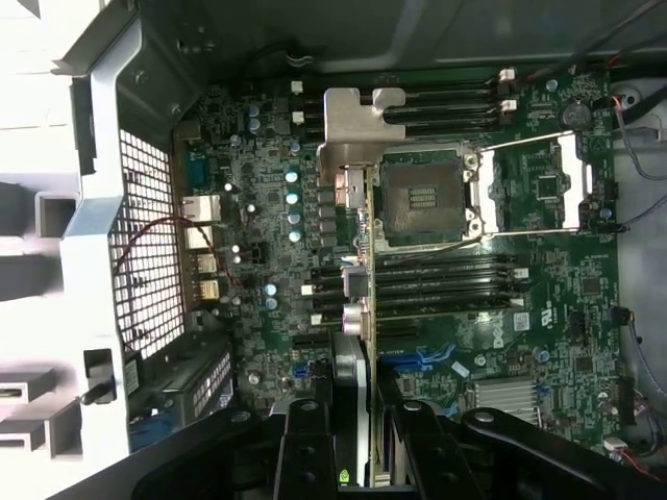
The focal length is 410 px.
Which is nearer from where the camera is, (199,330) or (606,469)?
(606,469)

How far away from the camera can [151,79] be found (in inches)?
7.28

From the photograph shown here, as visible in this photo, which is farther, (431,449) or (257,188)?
(257,188)

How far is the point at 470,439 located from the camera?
0.099 metres

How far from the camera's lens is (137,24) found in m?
0.153

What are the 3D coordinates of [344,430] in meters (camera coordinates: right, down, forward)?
(0.004, 0.058, 0.134)

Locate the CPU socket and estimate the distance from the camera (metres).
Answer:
[422, 193], 0.290 metres

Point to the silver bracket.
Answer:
(349,135)

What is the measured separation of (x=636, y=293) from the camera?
0.307m

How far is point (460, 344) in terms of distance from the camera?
29.7 centimetres

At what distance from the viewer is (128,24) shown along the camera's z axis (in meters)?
0.153

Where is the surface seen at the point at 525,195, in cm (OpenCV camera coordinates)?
(13.9, -4.3, 29.4)

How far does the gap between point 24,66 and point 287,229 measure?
0.760 feet

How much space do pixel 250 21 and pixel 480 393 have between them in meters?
0.281

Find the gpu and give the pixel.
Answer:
(365, 313)

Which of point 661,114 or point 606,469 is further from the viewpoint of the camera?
point 661,114

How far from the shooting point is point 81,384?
145 mm

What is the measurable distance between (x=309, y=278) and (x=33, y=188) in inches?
8.50

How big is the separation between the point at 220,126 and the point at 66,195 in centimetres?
11.1

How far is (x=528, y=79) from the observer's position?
0.898 ft
